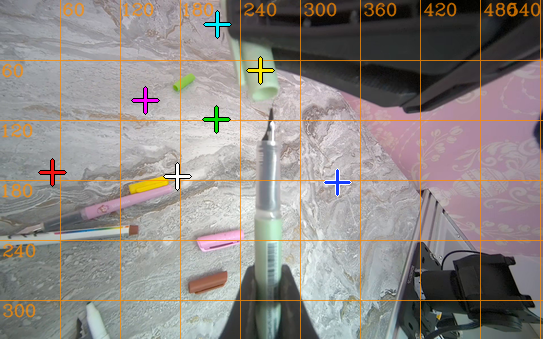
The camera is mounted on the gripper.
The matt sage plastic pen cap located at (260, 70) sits 7.6 cm from the camera.
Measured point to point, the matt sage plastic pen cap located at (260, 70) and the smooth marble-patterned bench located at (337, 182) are 36.3 cm apart.
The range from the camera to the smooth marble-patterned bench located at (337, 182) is 40.2 cm.
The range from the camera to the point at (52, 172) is 19.8 cm.
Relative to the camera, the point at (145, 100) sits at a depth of 27.8 cm.
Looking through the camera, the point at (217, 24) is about 43.6 cm away.
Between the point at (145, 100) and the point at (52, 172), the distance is 13.3 cm.
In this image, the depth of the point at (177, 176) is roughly 25.5 cm.
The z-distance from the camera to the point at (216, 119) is 32.5 cm.
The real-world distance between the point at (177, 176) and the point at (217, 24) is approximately 36.5 cm.
